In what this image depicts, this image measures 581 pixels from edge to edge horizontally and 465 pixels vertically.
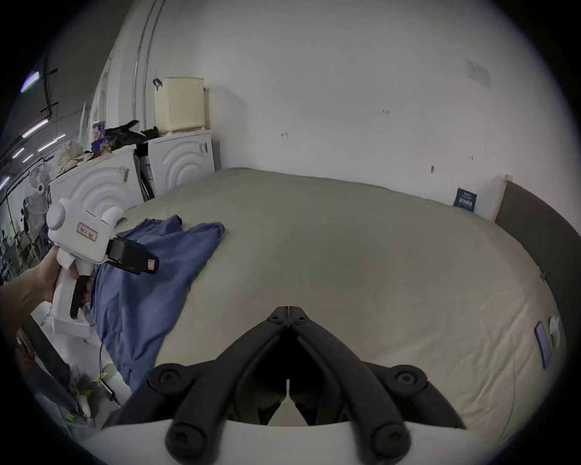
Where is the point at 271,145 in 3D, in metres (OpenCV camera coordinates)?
(-0.139, -0.630, 1.127)

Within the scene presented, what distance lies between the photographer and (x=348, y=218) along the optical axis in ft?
1.728

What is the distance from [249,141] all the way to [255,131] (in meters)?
0.097

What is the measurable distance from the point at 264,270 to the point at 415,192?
3.399 feet

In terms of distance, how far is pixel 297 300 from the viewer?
272 millimetres

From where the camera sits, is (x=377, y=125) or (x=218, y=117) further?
(x=218, y=117)

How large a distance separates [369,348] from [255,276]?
0.761 feet

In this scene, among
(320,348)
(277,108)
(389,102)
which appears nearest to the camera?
(320,348)

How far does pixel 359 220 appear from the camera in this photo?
0.515m

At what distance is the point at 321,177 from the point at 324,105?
1.538 ft

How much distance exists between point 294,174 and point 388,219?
31.24 inches

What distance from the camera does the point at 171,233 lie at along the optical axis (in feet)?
1.308

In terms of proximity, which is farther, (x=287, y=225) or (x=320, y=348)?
(x=287, y=225)

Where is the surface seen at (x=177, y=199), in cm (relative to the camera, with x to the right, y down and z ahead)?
(-53.9, -15.9, 69.6)

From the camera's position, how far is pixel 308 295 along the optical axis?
0.280m

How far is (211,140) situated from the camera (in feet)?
3.765

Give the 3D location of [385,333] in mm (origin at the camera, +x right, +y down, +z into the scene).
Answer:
(144, 153, 208)

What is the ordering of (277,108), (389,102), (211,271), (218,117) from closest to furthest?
1. (211,271)
2. (389,102)
3. (277,108)
4. (218,117)

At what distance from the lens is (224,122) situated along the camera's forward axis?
1.176 metres

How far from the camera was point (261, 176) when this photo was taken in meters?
1.014

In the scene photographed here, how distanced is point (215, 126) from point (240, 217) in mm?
1231

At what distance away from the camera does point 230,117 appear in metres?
1.134
